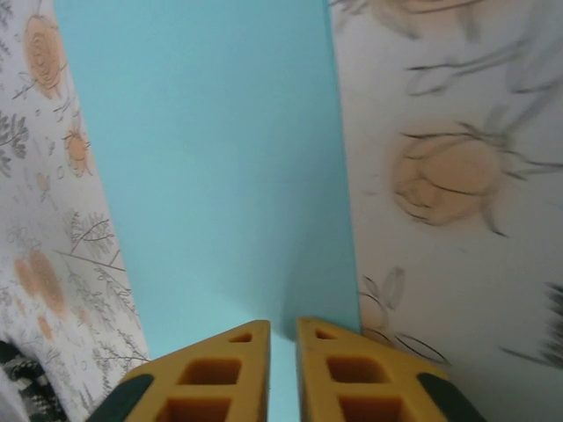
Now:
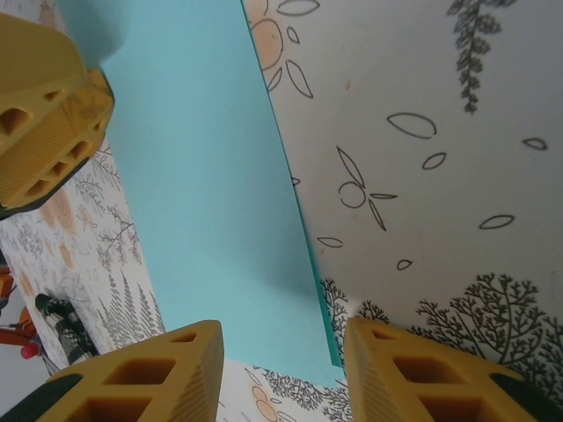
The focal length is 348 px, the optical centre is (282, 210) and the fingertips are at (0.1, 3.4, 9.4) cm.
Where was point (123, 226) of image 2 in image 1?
[136, 356]
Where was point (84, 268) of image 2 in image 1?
[70, 352]
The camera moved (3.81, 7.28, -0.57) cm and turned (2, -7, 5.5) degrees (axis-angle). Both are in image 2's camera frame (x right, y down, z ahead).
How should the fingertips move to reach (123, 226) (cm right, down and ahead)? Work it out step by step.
In image 1: (136, 356)
Lens distortion: small
Without the rotation = (136, 356) rotated by (-2, 7, -5.5) degrees = (196, 375)
Parallax in y = 375 − 226 = 149 px
Pixels from centre = 375 − 210 = 165 px
Depth = (focal length × move down − pixels from centre × move ahead) / parallax = (348 × 7.28 − 165 × (-0.57)) / 149 = (2533.44 − (-94.05)) / 149 = 2627.49 / 149 = 17.6 cm
Right of the camera = (x − centre x) × depth / focal length = (123 − 282) × 17.6 / 348 = -8.0 cm
Down from the camera = (y − centre y) × depth / focal length = (226 − 210) × 17.6 / 348 = 0.8 cm
From the fingertips = (right, down, depth) − fingertips = (-8.0, 0.8, 17.6) − (0.1, 3.4, 9.4) = (-8.1, -2.6, 8.2) cm
Would closing now pinch that exact spot? no
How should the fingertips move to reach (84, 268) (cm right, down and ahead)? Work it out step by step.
In image 1: (70, 352)
Lens distortion: small
Without the rotation = (70, 352) rotated by (-2, 7, -5.5) degrees = (136, 374)
Parallax in y = 374 − 268 = 106 px
Pixels from centre = 374 − 210 = 164 px
Depth = (focal length × move down − pixels from centre × move ahead) / parallax = (348 × 7.28 − 164 × (-0.57)) / 106 = (2533.44 − (-93.48)) / 106 = 2626.92 / 106 = 24.8 cm
Right of the camera ≈ -14.3 cm
Down from the camera ≈ 4.2 cm
From the fingertips = (right, down, depth) − fingertips = (-14.3, 4.2, 24.8) − (0.1, 3.4, 9.4) = (-14.4, 0.8, 15.4) cm
Would closing now pinch that exact spot? no
